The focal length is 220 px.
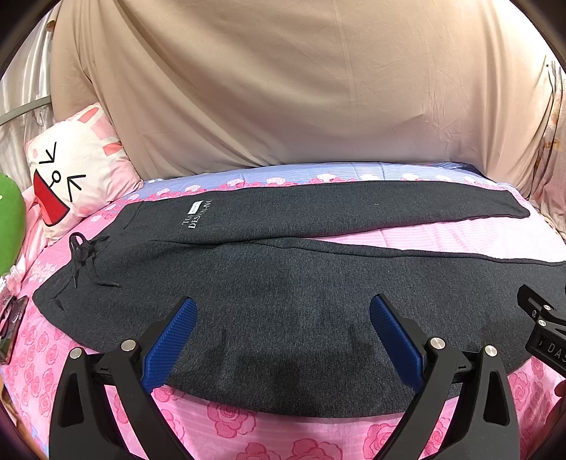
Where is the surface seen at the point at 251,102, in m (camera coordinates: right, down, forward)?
(-0.064, -0.267, 0.374)

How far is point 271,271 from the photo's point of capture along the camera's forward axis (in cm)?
21.6

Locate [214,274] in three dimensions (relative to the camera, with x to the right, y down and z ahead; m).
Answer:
(-0.072, 0.038, 0.218)

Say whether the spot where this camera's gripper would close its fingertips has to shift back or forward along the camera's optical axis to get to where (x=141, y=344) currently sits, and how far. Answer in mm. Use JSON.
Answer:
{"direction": "back", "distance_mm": 64}

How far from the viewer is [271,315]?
0.175 metres

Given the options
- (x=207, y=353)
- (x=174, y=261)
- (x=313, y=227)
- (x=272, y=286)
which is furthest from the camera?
(x=313, y=227)

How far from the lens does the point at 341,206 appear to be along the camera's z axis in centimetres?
30.9

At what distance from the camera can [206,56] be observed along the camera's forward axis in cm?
29.6

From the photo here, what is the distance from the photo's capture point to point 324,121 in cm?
38.9

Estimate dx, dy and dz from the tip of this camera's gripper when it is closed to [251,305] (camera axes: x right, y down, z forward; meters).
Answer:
(-0.028, 0.025, 0.053)

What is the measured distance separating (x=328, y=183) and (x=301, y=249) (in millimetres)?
220

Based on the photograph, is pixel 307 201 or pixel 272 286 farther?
pixel 307 201

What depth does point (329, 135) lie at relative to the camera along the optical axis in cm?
41.8

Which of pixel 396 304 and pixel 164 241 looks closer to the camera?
pixel 396 304

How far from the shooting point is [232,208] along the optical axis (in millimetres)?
333

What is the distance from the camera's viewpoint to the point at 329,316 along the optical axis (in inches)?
6.69

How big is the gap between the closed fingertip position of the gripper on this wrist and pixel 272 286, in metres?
0.072

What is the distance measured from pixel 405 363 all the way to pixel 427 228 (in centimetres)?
26.2

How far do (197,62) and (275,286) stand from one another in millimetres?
438

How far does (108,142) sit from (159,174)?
0.201m

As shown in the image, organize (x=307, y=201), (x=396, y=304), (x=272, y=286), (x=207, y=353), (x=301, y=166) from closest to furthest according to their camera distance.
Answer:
(x=207, y=353) → (x=396, y=304) → (x=272, y=286) → (x=307, y=201) → (x=301, y=166)

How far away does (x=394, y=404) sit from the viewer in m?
0.099

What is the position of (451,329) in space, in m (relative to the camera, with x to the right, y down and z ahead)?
(0.145, 0.080, 0.135)

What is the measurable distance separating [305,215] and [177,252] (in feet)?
0.565

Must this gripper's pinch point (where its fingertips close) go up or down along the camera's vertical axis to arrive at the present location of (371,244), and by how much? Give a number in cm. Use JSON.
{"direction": "up", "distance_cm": 2.6}

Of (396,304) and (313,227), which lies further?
(313,227)

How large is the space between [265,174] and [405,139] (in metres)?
0.332
